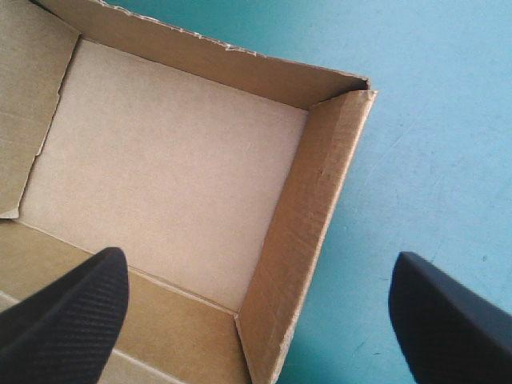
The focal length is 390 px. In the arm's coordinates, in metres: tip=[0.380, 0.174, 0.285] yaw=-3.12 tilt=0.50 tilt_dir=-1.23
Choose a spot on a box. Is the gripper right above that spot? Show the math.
Box: at (196, 152)
Going straight down, the gripper lands at: (289, 248)
Gap right in the image ≈ -0.085 m
Gap up in the image ≈ 0.072 m
Image right, in the arm's axes = (cos(yaw), sin(yaw)) = (cos(-3.12), sin(-3.12)) = (-1.000, -0.022)
Image up, in the arm's axes = (-sin(yaw), cos(yaw)) = (0.022, -1.000)
Move = gap right × image right + gap up × image up = -0.085 × (-1.000, -0.022) + 0.072 × (0.022, -1.000) = (0.087, -0.070) m
Goal = tip + move = (0.380, 0.174) + (0.087, -0.070) = (0.467, 0.104) m
Distance to move = √(0.087² + (-0.070)²) = 0.112 m
Lined up (within 0.02 m)? 0.112 ≥ 0.02, so no
